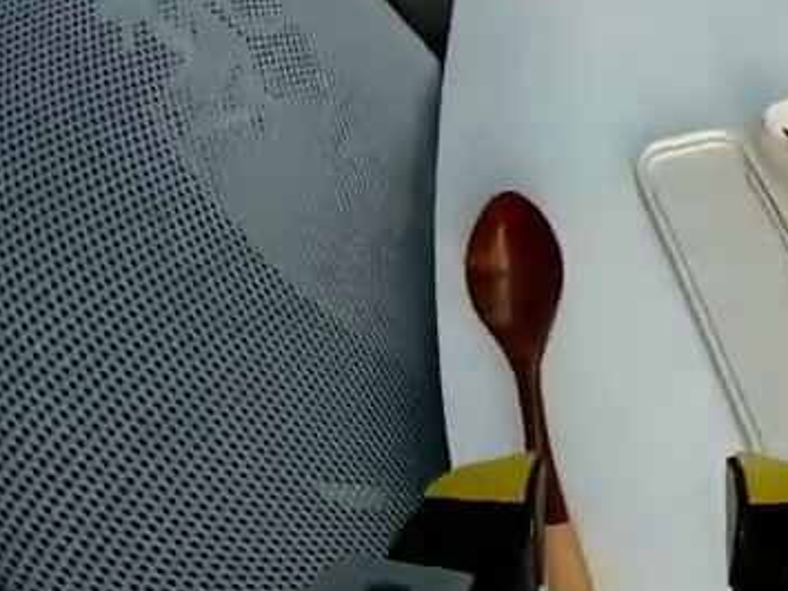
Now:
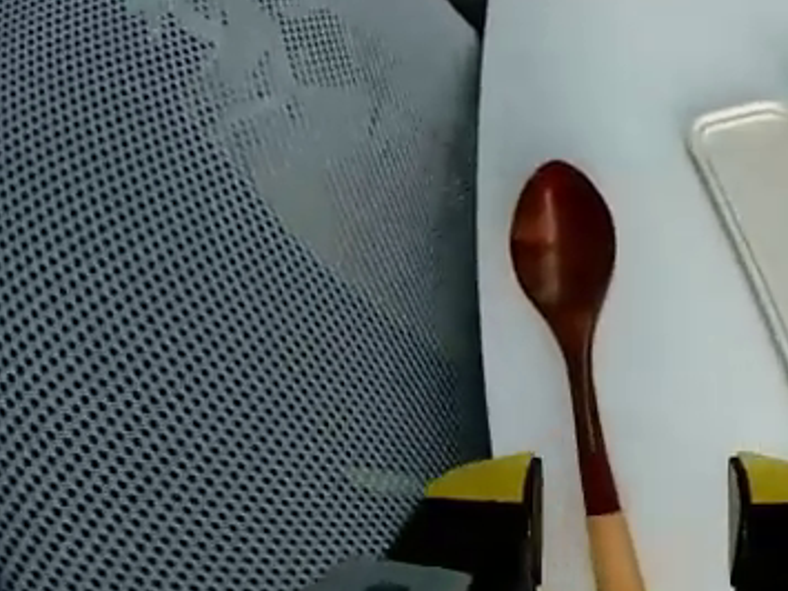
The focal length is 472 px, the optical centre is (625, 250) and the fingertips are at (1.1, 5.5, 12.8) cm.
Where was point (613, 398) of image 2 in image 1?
[561, 417]
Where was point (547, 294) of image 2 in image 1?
[499, 319]
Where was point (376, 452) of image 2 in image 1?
[344, 467]
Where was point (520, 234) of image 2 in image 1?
[475, 262]
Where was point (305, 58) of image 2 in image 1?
[271, 77]
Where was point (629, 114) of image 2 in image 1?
[581, 142]
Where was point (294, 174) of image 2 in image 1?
[261, 186]
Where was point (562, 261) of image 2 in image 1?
[514, 288]
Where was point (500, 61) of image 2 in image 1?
[460, 87]
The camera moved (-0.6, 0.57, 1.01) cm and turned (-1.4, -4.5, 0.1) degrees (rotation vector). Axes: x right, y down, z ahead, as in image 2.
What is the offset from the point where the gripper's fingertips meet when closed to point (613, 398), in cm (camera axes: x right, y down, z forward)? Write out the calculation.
In image 1: (561, 417)
Lens distortion: too large to triangulate
Depth ≈ 15.8 cm
Right of the camera = (x - centre x) × depth / focal length = (613 - 625) × 15.8 / 472 = -0.4 cm
Down from the camera = (y - centre y) × depth / focal length = (398 - 250) × 15.8 / 472 = 5.0 cm
From the fingertips = (right, down, depth) - fingertips = (-0.4, 5.0, 15.8) - (1.1, 5.5, 12.8) = (-1.5, -0.5, 3.0) cm
Between the fingers? no
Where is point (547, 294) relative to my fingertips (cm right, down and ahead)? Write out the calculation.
In image 1: (499, 319)
Lens distortion: too large to triangulate
Depth ≈ 16.9 cm
Right of the camera = (x - centre x) × depth / focal length = (547 - 625) × 16.9 / 472 = -2.8 cm
Down from the camera = (y - centre y) × depth / focal length = (294 - 250) × 16.9 / 472 = 1.6 cm
From the fingertips = (right, down, depth) - fingertips = (-2.8, 1.6, 16.9) - (1.1, 5.5, 12.8) = (-3.9, -3.9, 4.1) cm
Between the fingers? no
